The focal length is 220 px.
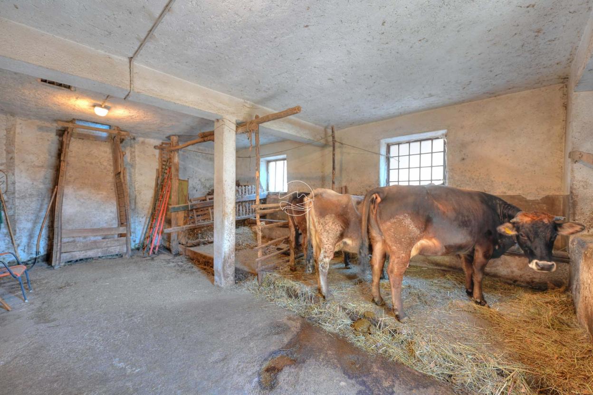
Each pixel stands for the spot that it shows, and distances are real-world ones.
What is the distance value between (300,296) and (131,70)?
3.55 m

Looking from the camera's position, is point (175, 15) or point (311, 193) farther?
point (311, 193)

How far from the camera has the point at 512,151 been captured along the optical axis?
3445 mm

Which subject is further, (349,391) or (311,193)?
(311,193)

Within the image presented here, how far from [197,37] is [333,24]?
52.3 inches

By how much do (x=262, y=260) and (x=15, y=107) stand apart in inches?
205

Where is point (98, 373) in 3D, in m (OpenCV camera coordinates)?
(-1.67, 1.49, 1.89)

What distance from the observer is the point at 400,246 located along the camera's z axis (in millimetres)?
2412

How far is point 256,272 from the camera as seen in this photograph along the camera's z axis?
388cm

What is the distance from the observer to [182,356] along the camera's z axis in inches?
81.7

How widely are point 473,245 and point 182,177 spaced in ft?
22.5

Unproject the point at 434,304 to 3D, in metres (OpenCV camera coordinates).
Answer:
(1.65, 1.28, 2.68)

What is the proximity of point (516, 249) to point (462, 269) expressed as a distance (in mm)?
767

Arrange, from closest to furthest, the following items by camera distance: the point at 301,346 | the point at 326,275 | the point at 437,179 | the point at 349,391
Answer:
the point at 349,391
the point at 301,346
the point at 326,275
the point at 437,179

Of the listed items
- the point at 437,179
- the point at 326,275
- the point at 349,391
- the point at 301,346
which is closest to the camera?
the point at 349,391

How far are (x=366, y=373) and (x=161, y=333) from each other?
2115mm

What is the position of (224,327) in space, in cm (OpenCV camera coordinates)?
(-81, 147, 252)

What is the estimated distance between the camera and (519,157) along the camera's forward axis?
340 cm

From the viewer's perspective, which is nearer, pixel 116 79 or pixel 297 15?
pixel 297 15

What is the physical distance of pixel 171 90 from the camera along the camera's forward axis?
3.00 m

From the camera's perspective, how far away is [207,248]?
5309 mm

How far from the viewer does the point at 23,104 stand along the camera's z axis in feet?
12.7

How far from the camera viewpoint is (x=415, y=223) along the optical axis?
241 cm
